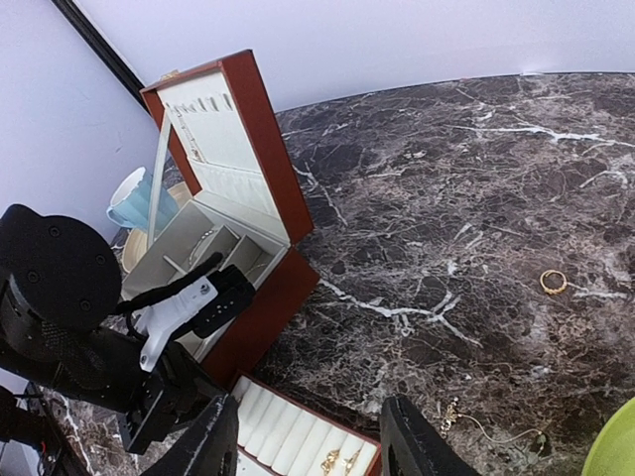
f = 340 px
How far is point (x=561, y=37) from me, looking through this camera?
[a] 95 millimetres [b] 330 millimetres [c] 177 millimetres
b
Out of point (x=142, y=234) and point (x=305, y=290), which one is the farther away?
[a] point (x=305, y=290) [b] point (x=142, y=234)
b
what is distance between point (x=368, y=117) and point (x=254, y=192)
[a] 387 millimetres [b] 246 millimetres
b
